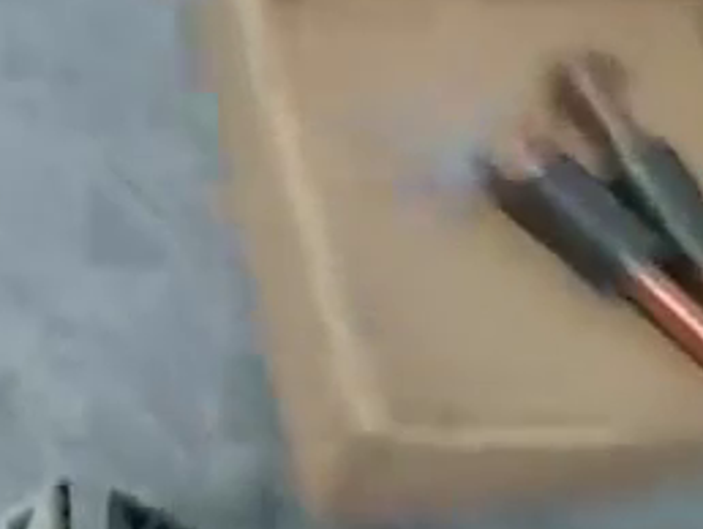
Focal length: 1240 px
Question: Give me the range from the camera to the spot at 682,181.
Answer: Its depth is about 27.2 cm.

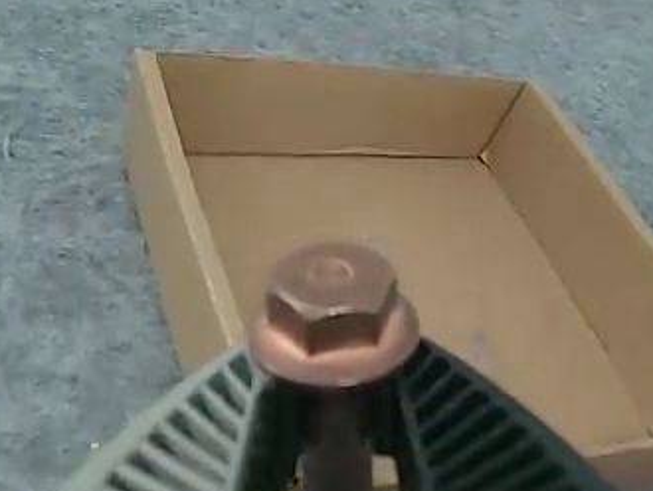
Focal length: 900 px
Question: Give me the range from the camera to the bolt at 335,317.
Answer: Its depth is about 10.5 cm.

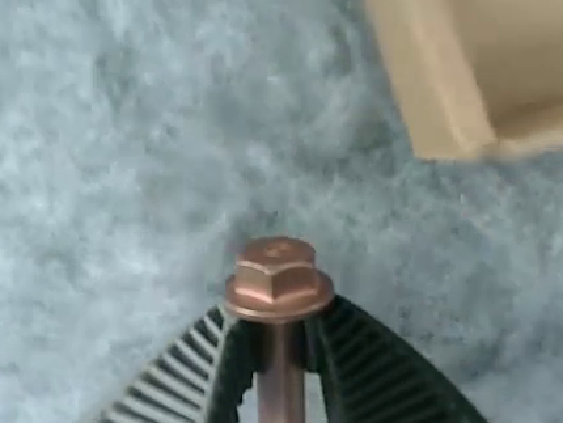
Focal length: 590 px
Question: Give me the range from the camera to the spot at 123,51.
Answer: Its depth is about 13.3 cm.

